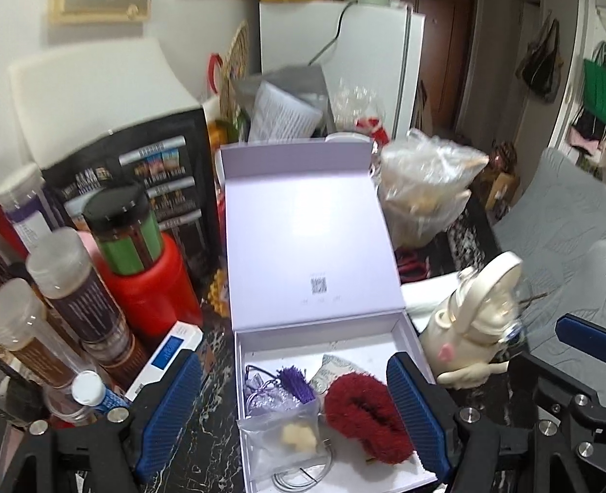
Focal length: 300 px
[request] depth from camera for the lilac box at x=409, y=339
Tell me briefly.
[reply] The lilac box at x=409, y=339 sits about 35.6 centimetres away.
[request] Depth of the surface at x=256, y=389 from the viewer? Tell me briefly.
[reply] I'd estimate 30.4 centimetres.
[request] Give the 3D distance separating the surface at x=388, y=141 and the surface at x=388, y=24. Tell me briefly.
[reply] roughly 40.1 centimetres
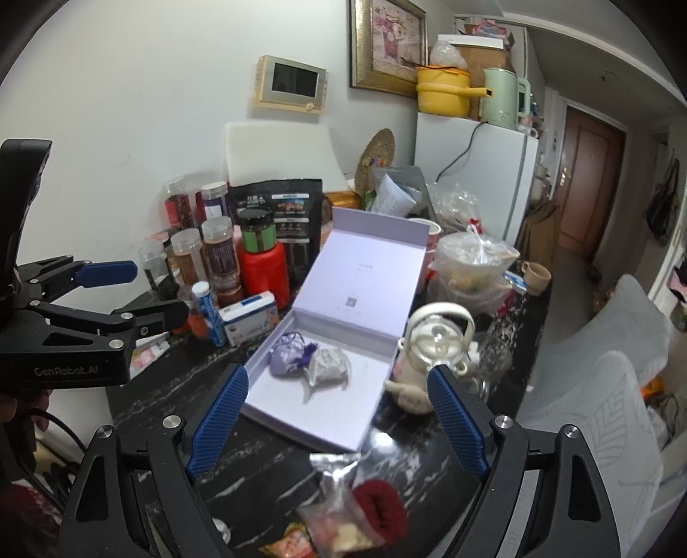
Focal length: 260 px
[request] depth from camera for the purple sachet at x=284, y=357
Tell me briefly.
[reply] The purple sachet at x=284, y=357 sits about 44.6 centimetres away.
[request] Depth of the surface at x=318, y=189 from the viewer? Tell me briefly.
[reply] I'd estimate 53.7 centimetres.
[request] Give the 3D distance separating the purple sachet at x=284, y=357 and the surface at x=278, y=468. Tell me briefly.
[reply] roughly 19.2 centimetres
